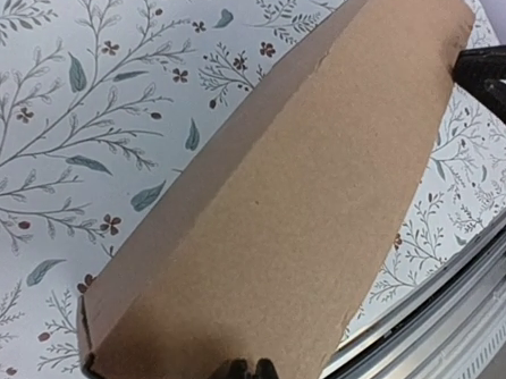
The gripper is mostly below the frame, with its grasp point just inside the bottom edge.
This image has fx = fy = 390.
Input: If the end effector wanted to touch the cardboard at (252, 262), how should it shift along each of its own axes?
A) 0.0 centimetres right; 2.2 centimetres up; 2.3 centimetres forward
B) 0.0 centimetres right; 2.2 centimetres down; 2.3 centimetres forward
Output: A) 0.0 centimetres right; 2.2 centimetres up; 2.3 centimetres forward
